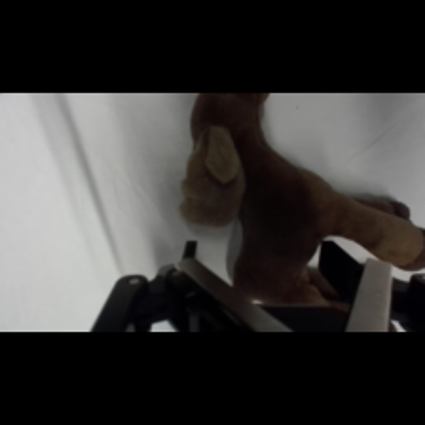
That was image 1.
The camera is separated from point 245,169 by 14 cm.
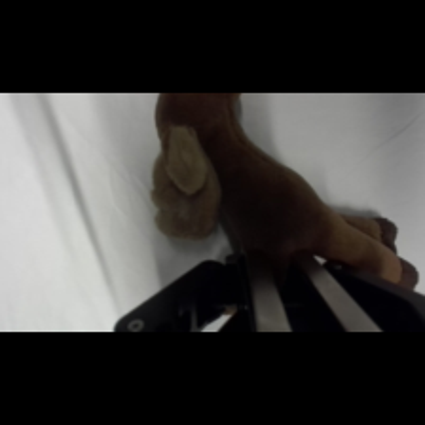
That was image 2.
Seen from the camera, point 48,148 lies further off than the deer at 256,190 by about 3 cm.
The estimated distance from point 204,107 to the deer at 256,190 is 5 cm.
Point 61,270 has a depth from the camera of 17 cm.
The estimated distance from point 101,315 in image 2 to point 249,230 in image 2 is 14 cm.
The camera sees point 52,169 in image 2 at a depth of 16 cm.
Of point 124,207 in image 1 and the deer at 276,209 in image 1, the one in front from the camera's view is the deer at 276,209 in image 1.
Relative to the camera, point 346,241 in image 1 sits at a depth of 19 cm.
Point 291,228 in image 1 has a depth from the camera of 14 cm.
